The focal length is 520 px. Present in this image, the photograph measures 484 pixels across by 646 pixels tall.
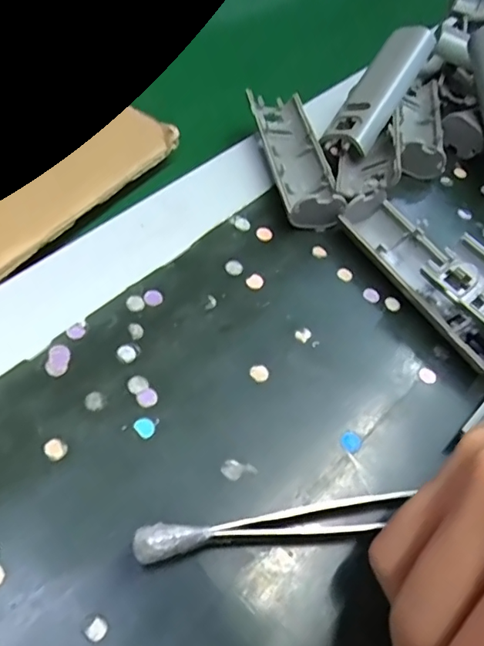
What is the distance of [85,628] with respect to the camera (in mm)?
160

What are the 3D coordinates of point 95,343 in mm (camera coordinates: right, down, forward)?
(-62, 9, 218)

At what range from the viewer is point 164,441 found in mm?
199

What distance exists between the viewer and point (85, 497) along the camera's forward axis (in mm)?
182

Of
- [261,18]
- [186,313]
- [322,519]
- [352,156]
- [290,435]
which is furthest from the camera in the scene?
[261,18]

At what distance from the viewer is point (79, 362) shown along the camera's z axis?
0.212 meters

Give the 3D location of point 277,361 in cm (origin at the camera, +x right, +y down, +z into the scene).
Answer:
(1.5, 1.7, 22.6)

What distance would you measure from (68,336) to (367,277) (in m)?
0.145

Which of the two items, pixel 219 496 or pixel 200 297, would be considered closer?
pixel 219 496

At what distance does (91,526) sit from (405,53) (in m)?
0.312

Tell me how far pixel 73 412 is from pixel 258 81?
0.717 m

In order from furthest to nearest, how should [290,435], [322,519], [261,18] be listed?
1. [261,18]
2. [290,435]
3. [322,519]

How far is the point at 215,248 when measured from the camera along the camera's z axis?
258mm

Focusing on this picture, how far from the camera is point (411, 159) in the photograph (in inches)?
12.17

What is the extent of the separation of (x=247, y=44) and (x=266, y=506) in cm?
75.2

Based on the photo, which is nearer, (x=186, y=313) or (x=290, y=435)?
(x=290, y=435)

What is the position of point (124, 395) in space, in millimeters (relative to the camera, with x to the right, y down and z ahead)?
(-47, 29, 207)

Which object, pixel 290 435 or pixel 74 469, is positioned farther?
pixel 290 435

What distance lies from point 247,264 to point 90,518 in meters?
0.135

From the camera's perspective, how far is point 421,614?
129mm

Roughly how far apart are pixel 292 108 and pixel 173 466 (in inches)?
9.29

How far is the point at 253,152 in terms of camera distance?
30.6 centimetres

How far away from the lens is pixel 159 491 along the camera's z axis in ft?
0.616
